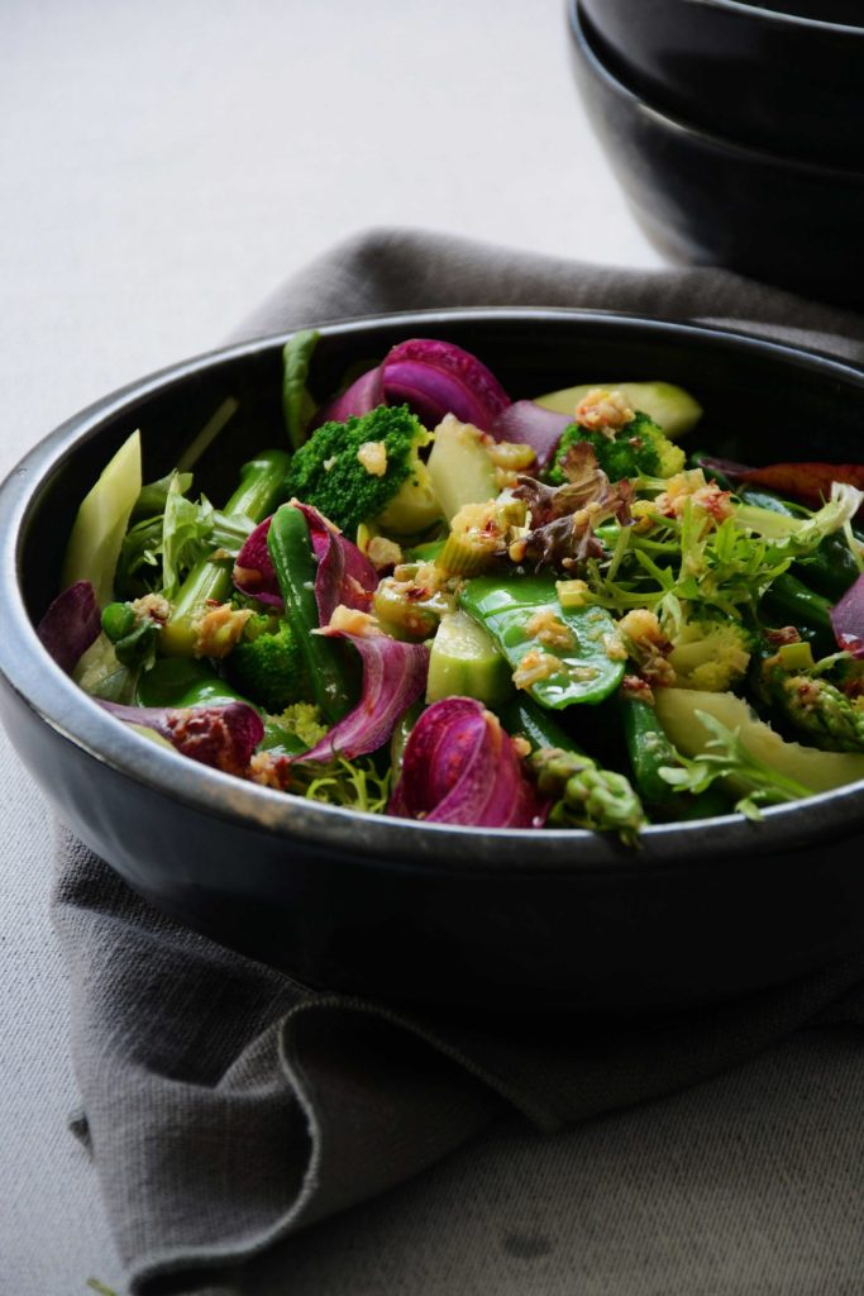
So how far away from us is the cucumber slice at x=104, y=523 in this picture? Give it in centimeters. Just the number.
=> 66.6
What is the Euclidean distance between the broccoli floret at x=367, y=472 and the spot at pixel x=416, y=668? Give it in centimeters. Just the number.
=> 8.6
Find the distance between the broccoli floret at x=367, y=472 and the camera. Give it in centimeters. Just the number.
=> 66.8
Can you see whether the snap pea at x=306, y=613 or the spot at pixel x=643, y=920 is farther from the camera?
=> snap pea at x=306, y=613
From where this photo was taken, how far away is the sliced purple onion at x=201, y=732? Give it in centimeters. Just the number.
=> 58.6
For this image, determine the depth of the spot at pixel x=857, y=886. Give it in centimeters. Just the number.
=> 55.1
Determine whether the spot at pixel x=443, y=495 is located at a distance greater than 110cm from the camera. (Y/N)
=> N
